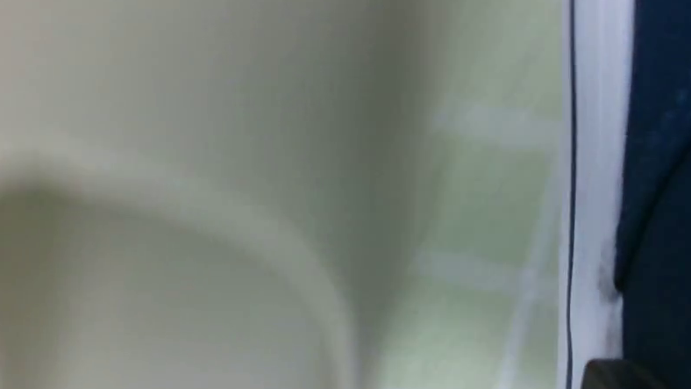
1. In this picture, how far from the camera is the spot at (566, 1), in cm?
21.0 cm.
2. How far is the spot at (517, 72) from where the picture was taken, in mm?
217 mm.
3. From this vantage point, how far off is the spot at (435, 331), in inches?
8.7 in.
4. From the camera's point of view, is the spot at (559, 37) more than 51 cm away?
No.
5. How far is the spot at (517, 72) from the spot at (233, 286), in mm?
95 mm.
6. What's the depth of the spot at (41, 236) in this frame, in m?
0.188 m.
